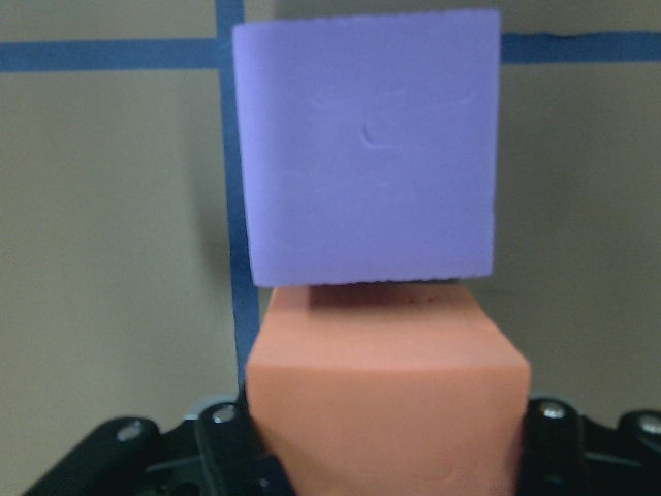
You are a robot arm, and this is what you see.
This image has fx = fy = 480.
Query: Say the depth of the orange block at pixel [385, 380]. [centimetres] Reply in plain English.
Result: The orange block at pixel [385, 380] lies at roughly 10.6 centimetres from the camera.
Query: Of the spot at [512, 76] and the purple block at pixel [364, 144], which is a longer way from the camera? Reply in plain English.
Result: For the spot at [512, 76] versus the purple block at pixel [364, 144], the deeper object is the spot at [512, 76].
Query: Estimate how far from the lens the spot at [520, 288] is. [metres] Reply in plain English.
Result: The z-distance from the camera to the spot at [520, 288] is 0.184 metres.
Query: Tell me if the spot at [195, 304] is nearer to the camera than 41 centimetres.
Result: yep
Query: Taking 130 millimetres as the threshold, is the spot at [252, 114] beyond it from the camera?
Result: nope
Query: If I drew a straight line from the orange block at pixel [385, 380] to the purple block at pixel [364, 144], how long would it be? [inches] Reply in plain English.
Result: The segment joining the orange block at pixel [385, 380] and the purple block at pixel [364, 144] has a length of 2.0 inches.
